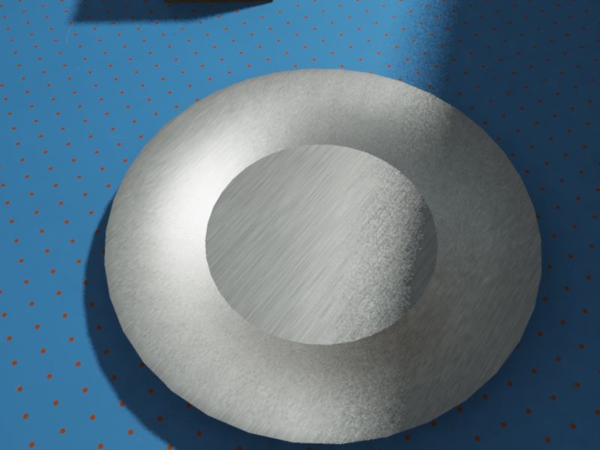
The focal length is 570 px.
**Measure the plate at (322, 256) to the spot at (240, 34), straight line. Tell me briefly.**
About 5.4 inches.

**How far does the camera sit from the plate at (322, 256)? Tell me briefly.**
That's 8.6 inches.

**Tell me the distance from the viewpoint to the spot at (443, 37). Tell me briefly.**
Its depth is about 11.4 inches.

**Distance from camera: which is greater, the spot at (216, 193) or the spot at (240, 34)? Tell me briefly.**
The spot at (240, 34) is the farther one.

